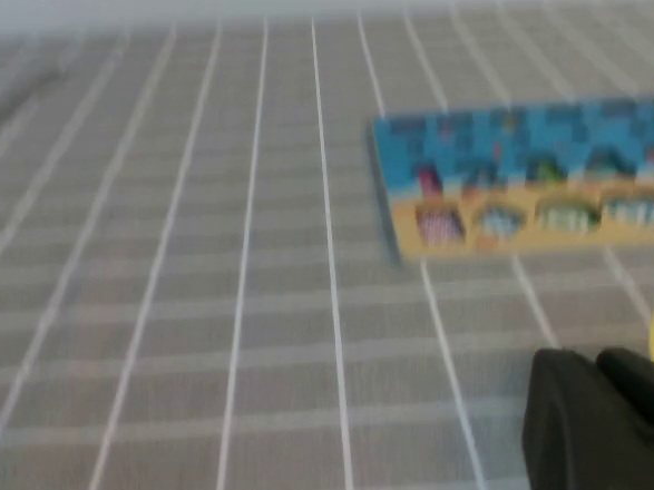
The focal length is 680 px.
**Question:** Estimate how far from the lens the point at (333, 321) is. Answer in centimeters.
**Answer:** 34 centimeters

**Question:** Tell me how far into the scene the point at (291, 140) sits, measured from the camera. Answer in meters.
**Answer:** 0.50 meters

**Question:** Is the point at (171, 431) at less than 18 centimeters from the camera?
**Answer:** no

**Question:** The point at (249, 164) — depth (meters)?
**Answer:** 0.48 meters

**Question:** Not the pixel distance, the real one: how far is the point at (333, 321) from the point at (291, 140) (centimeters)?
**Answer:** 20 centimeters

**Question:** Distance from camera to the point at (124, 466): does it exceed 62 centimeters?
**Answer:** no

